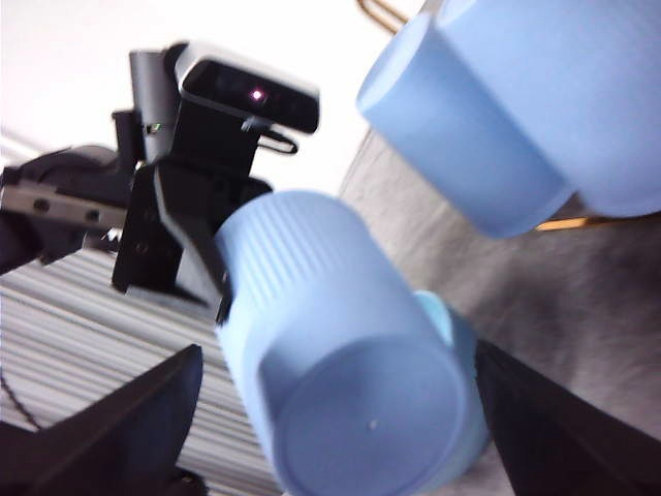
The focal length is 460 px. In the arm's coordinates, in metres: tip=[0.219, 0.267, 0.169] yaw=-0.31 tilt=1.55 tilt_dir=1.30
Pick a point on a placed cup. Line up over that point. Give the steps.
Placed cup: pixel (358, 398)
Spot straight below the gripper: right of the image
Offset right in the image ≈ -0.015 m
Offset up in the image ≈ 0.008 m
Image right, in the arm's axes = (cos(yaw), sin(yaw)) = (cos(-0.31), sin(-0.31)) = (0.952, -0.305)
Image up, in the arm's axes = (-sin(yaw), cos(yaw)) = (0.305, 0.952)
Move = offset right × image right + offset up × image up = -0.015 × (0.952, -0.305) + 0.008 × (0.305, 0.952) = (-0.012, 0.012) m
Target = tip + move = (0.219, 0.267) + (-0.012, 0.012) = (0.207, 0.279) m
Distance to move = √((-0.012)² + 0.012²) = 0.017 m
Lined up already (within 0.02 m)? 0.017 < 0.02, so yes
